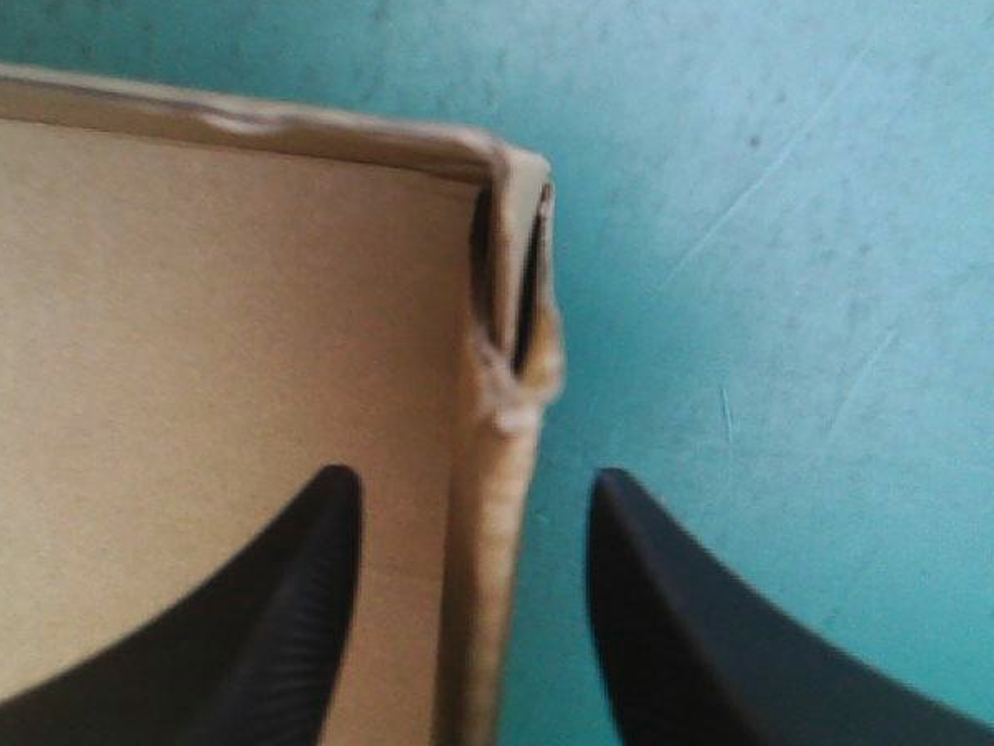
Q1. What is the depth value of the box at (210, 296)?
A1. Along the camera's viewing axis, the box at (210, 296) is 0.181 meters out.

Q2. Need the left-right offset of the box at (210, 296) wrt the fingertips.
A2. Measured left/right from the fingertips, the box at (210, 296) sits 0.058 meters to the left.

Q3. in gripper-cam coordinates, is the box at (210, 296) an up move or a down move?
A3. Seen from the hand camera, aiming at the box at (210, 296) calls for a shift up.

